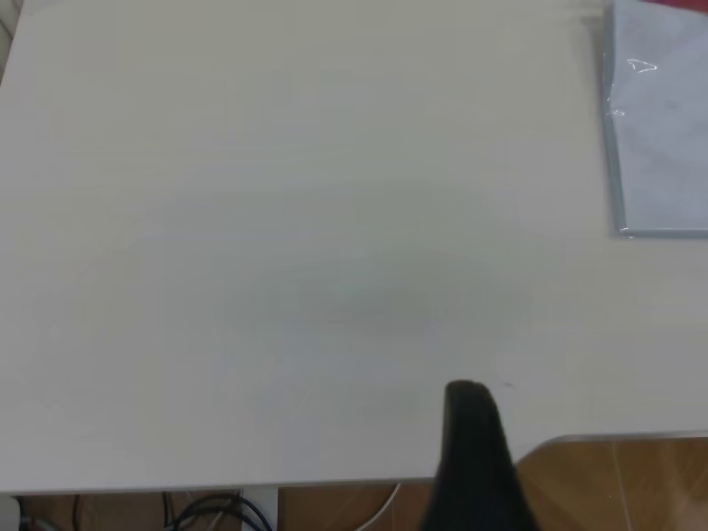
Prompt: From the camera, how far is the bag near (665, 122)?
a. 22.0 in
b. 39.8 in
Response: a.

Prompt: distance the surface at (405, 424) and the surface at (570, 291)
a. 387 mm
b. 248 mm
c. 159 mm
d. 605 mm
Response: c.

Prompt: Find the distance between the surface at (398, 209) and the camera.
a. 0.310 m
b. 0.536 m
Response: b.

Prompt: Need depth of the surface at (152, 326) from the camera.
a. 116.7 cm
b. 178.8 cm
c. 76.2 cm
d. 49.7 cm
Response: d.

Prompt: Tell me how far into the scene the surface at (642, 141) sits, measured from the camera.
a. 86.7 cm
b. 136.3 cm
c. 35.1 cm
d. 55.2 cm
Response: d.

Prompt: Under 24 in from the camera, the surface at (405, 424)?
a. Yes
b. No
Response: a.

